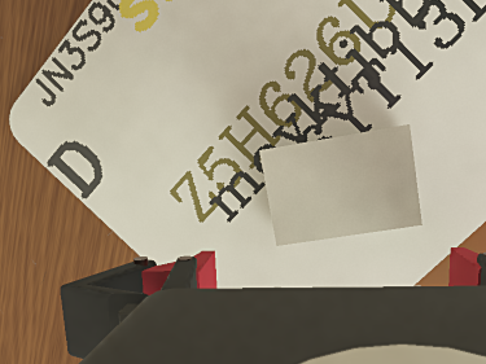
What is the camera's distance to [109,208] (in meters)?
0.198

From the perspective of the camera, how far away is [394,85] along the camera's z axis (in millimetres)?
165

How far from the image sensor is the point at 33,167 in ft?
0.680

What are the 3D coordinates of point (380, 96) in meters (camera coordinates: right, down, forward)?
(0.060, -0.037, 0.166)

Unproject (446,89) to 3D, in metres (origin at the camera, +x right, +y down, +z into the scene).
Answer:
(0.088, -0.040, 0.160)

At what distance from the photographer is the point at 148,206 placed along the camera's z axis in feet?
0.635

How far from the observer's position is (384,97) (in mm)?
166

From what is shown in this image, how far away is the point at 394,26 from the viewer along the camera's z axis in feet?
0.535

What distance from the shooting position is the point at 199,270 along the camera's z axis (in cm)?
12.9

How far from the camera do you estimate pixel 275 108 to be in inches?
6.96

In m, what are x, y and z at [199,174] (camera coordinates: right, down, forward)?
(-0.019, -0.003, 0.187)

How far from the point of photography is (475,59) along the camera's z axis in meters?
0.157
